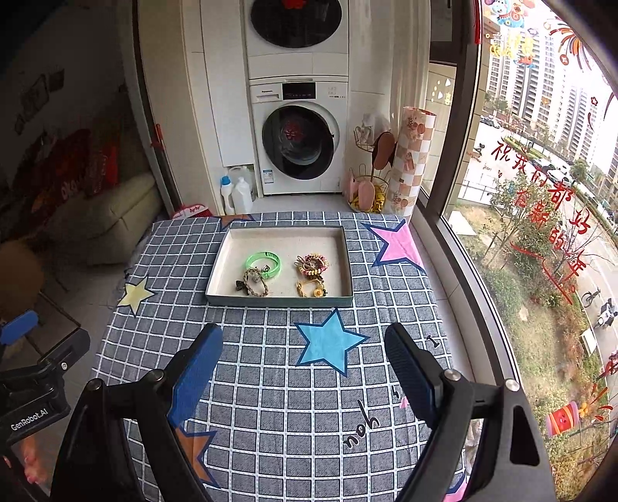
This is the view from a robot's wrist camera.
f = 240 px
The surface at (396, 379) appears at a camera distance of 14 inches.
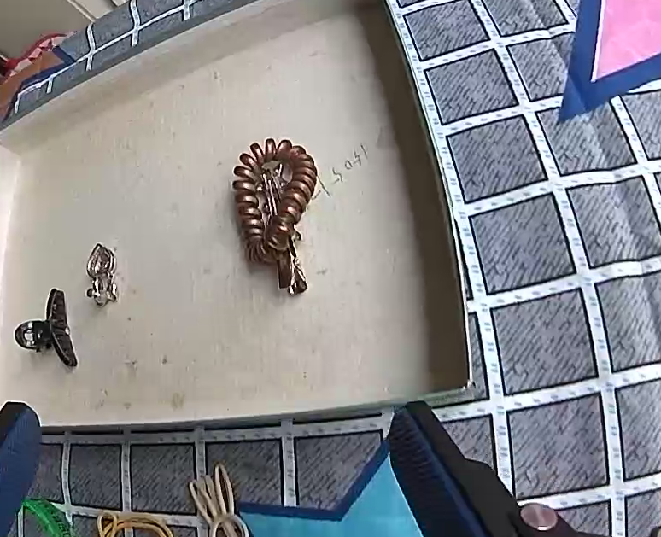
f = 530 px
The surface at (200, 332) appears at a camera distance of 9 inches.
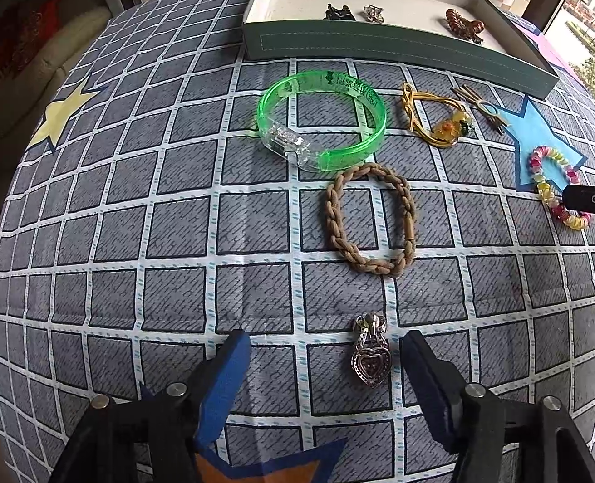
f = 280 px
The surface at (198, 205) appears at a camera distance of 6 inches.
